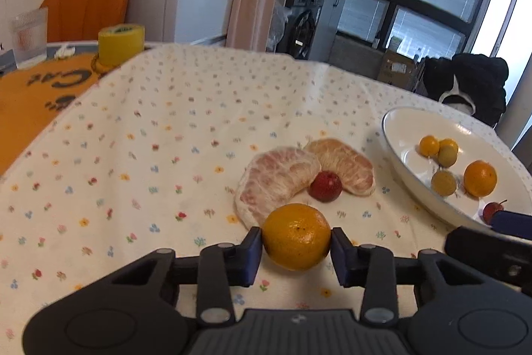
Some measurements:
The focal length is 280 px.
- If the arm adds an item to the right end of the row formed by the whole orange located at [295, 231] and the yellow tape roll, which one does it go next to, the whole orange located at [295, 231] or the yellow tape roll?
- the whole orange
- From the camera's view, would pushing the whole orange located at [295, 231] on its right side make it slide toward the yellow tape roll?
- yes
